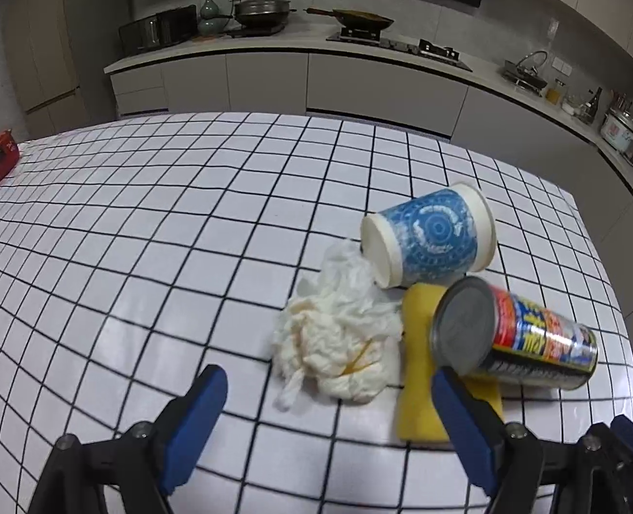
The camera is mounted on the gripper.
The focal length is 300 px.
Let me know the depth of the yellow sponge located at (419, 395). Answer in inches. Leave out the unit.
5.6
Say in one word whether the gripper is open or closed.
Open
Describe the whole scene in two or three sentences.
A white surface with a black grid pattern holds a blue patterned paper cup, a crumpled white tissue or cloth, a yellow sponge and a printed can. Behind it is a kitchen with grey cabinets, a stove and pans on the counter. The gripper's blue-padded fingers are visible at the bottom edge.
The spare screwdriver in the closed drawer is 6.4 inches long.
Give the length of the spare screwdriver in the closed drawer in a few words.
6.4 inches
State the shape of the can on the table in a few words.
A cylinder
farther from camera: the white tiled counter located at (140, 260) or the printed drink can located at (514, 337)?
white tiled counter
